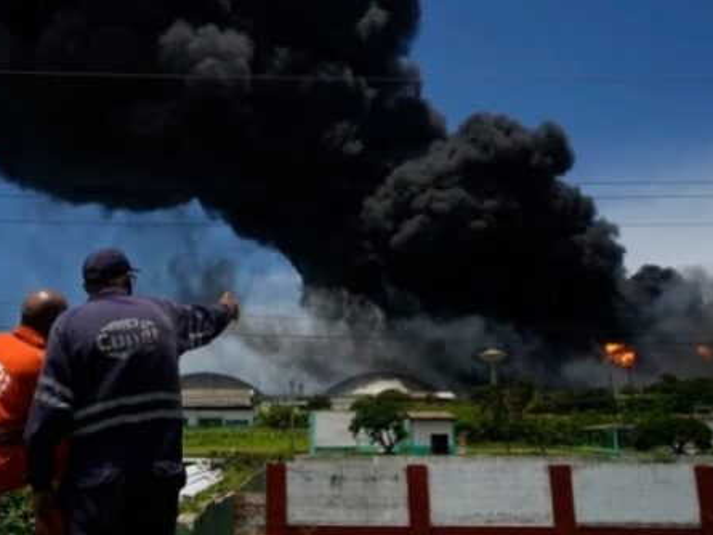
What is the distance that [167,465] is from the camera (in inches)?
102

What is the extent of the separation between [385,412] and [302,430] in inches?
539

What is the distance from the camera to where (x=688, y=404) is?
188 feet

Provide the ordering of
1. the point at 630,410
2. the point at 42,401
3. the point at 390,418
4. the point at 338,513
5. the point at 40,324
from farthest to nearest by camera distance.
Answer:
the point at 630,410, the point at 390,418, the point at 338,513, the point at 40,324, the point at 42,401

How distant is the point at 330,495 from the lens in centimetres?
2140

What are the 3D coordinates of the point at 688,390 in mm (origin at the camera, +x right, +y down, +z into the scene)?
(22798, 8490, 62166)

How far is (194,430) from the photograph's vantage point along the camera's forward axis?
54020 millimetres

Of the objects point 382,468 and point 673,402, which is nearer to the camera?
point 382,468

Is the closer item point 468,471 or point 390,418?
point 468,471

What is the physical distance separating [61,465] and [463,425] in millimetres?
43341

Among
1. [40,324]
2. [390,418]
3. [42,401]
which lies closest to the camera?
[42,401]

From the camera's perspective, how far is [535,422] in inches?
1737

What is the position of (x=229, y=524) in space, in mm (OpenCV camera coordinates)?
(-2447, 4970, 16540)

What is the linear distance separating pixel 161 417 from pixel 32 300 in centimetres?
68

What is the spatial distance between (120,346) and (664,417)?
40414 millimetres

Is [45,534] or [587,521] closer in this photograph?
[45,534]

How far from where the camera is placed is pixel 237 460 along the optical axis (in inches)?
1124

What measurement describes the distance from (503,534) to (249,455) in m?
11.3

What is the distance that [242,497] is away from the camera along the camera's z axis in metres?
18.8

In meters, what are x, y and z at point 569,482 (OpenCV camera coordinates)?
(5.17, 5.27, 21.70)

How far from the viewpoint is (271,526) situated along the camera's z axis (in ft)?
67.8

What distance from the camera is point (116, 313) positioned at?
2639mm

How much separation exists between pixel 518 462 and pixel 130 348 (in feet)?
67.2
